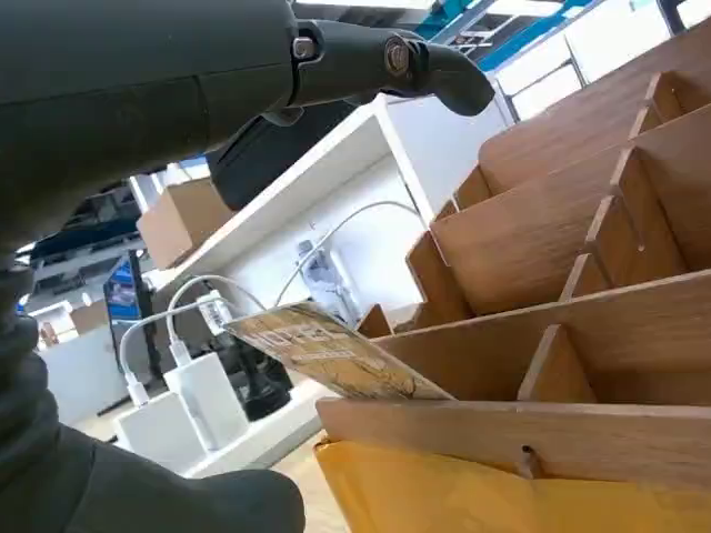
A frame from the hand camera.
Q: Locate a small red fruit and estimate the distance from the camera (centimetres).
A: I don't see a small red fruit.
Q: Where in the image can you see the card?
A: column 334, row 353
